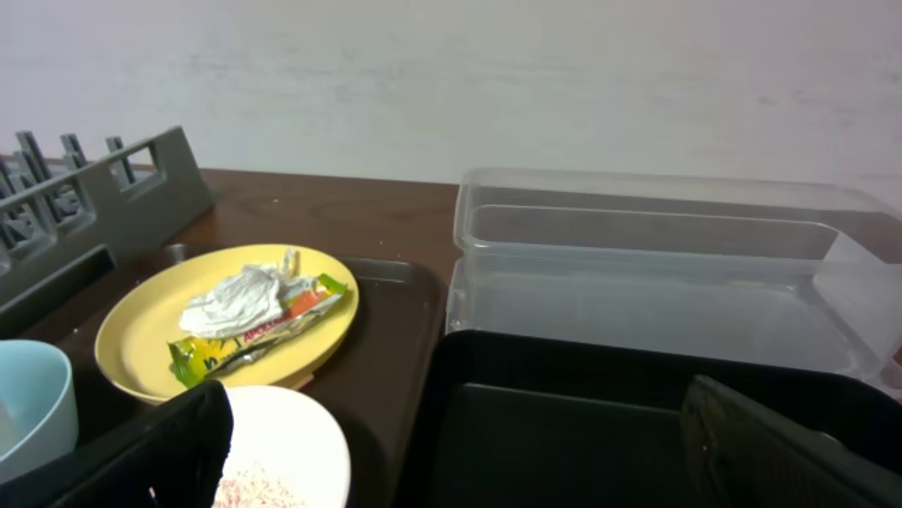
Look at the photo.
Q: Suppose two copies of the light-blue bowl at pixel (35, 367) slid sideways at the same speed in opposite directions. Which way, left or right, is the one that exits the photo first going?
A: Left.
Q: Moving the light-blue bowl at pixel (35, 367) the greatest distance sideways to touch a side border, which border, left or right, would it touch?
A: Right.
